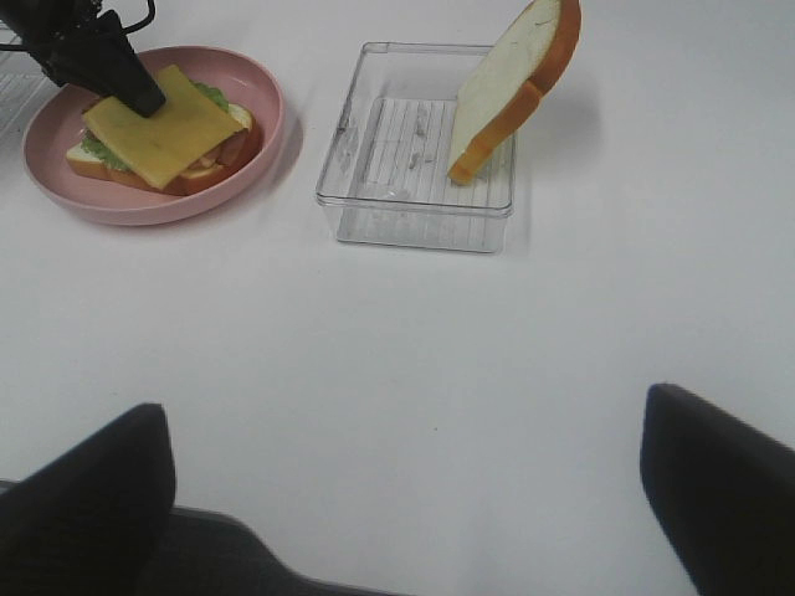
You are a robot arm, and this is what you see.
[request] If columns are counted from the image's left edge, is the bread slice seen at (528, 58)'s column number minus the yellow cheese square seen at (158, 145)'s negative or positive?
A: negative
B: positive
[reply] B
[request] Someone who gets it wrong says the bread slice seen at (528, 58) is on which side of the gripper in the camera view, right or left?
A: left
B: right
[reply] A
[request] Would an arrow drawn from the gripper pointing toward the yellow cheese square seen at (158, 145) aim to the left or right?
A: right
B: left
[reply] B
